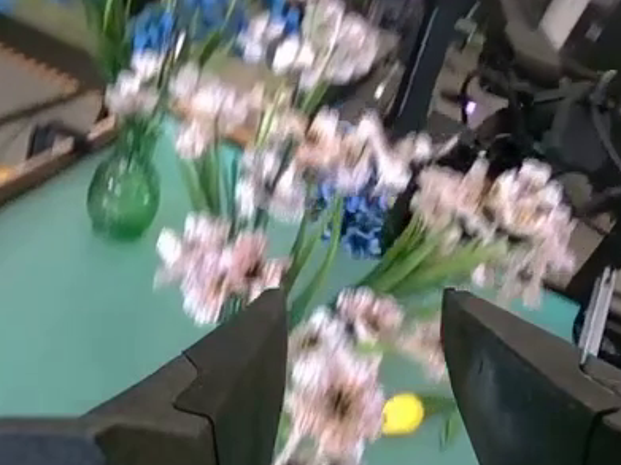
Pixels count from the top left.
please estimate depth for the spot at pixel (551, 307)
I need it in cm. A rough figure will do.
77cm

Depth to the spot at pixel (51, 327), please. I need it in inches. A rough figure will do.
18in

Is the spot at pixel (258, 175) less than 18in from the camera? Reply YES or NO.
YES

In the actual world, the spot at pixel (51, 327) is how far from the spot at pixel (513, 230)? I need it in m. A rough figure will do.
0.39m

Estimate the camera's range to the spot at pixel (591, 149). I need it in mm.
425mm

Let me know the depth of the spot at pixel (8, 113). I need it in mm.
2274mm

